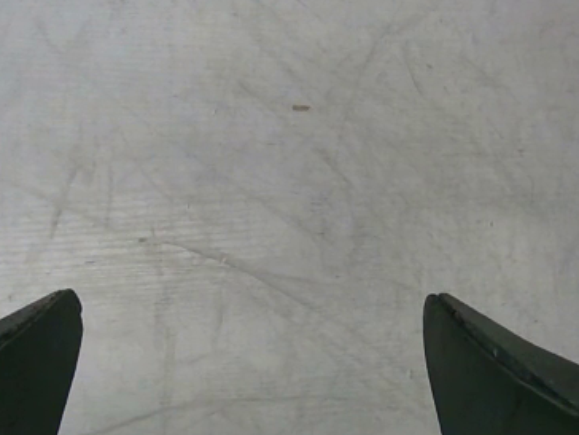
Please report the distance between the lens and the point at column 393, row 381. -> Measured from the camera, the point at column 393, row 381 is 362 millimeters away.
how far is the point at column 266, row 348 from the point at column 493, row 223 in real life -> The point at column 493, row 223 and the point at column 266, row 348 sit about 163 millimeters from each other.
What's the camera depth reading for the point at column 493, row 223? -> Relative to the camera, the point at column 493, row 223 sits at a depth of 394 millimeters.
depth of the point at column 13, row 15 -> The camera is separated from the point at column 13, row 15 by 353 millimeters.
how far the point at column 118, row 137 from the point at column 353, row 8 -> The point at column 118, row 137 and the point at column 353, row 8 are 169 millimeters apart.
